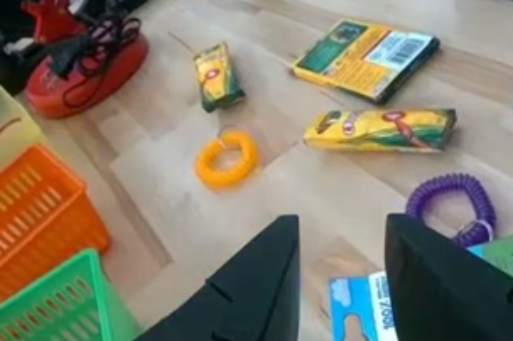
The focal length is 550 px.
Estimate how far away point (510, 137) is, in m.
0.330
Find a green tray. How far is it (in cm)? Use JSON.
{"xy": [66, 313], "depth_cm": 32.6}
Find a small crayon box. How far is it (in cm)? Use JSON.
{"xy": [345, 130], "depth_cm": 35.8}
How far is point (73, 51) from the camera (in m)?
0.558
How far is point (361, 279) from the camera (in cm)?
26.9
